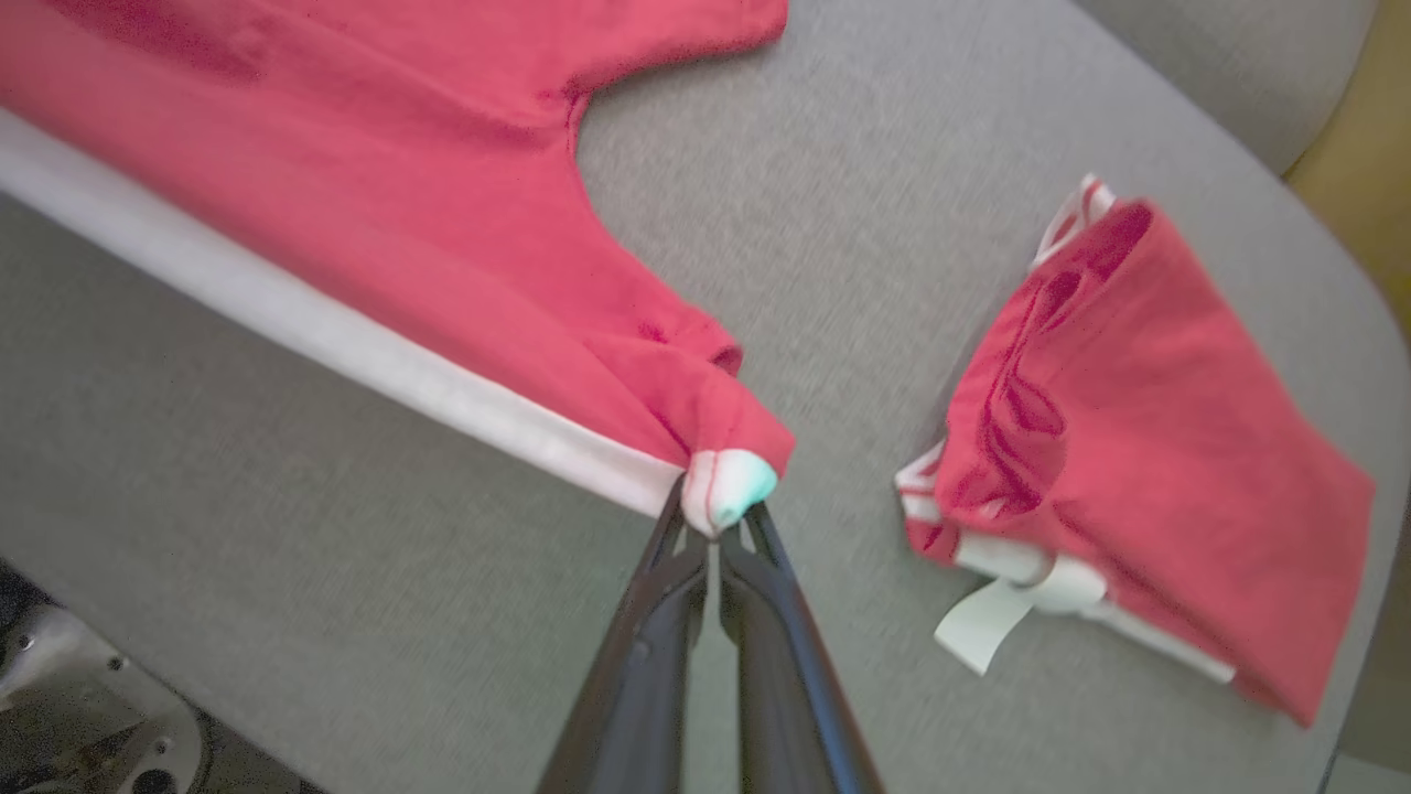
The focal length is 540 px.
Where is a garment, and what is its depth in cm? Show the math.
Location: (1133, 461)
Opposite edges: (1096, 619), (1233, 313)
Size in pixels = sqrt((1233 - 1096)^2 + (619 - 313)^2) = 335 px
Actual size: about 12.4 cm
Depth = focal length * actual size / size in pixels = 540 * 12.4 / 335 = 20.0 cm
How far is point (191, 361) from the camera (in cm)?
17.3
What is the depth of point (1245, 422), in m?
0.195
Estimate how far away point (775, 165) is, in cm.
20.9
